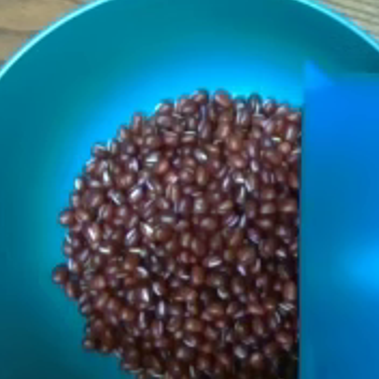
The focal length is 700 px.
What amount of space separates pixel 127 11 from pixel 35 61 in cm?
3.3

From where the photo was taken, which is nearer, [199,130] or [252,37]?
[252,37]

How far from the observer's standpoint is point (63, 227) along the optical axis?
0.932 ft

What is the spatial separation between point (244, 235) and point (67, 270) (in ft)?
0.231

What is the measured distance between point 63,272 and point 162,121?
6.9 cm

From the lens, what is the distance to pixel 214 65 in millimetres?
274

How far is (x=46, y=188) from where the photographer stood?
0.278 meters

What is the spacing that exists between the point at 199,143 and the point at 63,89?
52mm

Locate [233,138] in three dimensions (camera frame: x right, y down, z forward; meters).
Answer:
(0.018, -0.019, 0.272)

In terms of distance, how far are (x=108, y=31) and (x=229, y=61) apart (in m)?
0.048

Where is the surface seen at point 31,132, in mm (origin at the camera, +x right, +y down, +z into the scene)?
(-53, -19, 260)

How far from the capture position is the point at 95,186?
0.280 m

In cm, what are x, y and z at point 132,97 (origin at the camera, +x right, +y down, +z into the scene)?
(-2.0, -3.5, 28.1)

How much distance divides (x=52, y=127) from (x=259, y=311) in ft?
0.330

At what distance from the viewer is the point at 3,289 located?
0.843 feet

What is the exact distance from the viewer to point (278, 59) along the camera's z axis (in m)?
0.259

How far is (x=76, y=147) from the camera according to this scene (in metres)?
0.281

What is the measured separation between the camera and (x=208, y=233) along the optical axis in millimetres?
264

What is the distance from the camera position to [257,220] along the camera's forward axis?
0.261m
